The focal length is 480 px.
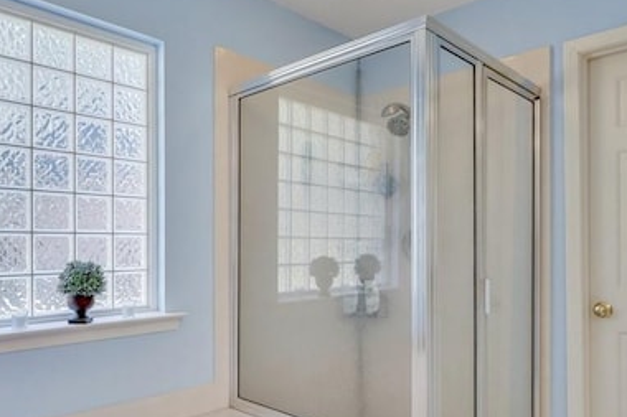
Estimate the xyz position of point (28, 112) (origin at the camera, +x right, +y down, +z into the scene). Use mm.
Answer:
(-1030, -342, 1694)

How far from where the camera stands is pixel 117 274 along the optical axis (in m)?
1.90

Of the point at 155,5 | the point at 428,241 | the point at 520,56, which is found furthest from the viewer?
the point at 520,56

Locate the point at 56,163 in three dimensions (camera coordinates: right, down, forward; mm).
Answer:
(-968, -165, 1759)

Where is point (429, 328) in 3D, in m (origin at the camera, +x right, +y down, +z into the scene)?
(0.38, 0.40, 1.59)

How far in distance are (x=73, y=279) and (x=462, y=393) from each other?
1473mm

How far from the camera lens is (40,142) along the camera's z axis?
67.6 inches

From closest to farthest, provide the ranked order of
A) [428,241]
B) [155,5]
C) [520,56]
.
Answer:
1. [428,241]
2. [155,5]
3. [520,56]

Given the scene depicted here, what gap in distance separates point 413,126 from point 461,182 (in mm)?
307

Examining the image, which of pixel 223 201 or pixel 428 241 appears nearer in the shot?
pixel 428 241

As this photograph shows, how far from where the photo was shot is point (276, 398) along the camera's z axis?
203cm

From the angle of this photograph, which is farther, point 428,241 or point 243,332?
point 243,332

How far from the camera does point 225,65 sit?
2.25 metres

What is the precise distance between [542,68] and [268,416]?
1.99m

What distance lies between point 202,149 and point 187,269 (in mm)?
538

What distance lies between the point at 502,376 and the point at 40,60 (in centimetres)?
220

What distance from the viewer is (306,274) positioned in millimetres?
2065

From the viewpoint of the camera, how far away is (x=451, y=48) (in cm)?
179

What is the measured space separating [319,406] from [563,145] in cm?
157

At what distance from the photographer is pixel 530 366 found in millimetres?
2236

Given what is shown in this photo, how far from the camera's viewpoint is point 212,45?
221cm

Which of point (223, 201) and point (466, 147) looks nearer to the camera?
point (466, 147)

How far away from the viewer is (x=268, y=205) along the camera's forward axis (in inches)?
85.5
